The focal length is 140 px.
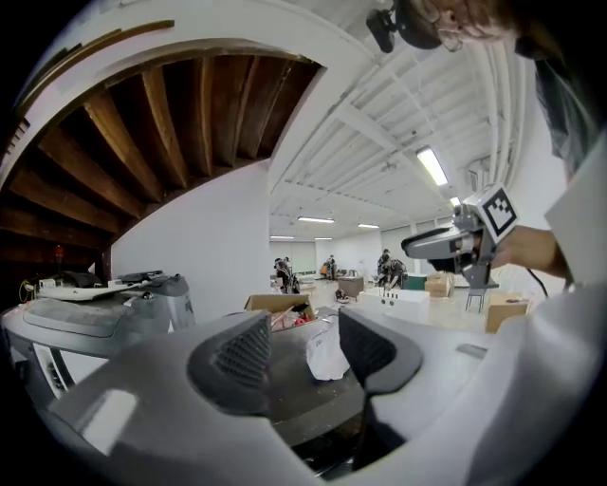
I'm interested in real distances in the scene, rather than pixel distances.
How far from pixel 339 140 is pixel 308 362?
2034 mm

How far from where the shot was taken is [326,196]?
300.8 cm

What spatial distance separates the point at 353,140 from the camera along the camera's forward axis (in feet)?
4.933

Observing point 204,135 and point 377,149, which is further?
point 377,149

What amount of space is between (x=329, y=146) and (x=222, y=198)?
1.444 metres

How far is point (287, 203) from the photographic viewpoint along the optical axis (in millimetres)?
3407

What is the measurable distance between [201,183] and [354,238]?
6152 mm

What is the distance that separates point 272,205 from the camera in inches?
136.00

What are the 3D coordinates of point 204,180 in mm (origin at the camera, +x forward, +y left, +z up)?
(1234, 1047, 635)

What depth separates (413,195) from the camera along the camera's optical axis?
2844 mm

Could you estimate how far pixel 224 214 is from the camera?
53.16 inches

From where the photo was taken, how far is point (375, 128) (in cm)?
116.7

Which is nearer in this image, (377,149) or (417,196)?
(377,149)

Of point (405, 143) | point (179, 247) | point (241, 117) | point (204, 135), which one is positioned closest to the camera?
point (204, 135)

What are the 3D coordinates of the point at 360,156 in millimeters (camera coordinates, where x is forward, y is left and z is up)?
(1790, -789, 1229)

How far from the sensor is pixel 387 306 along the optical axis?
2561mm

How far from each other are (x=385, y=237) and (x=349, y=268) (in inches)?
81.96

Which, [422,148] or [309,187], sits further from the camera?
[309,187]

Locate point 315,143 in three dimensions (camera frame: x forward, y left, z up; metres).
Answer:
(1.584, -0.122, 1.233)

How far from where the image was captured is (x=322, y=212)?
4.025 meters

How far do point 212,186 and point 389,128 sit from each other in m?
2.076

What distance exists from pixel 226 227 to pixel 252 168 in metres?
0.780

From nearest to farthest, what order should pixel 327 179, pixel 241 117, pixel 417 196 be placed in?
pixel 241 117 < pixel 327 179 < pixel 417 196
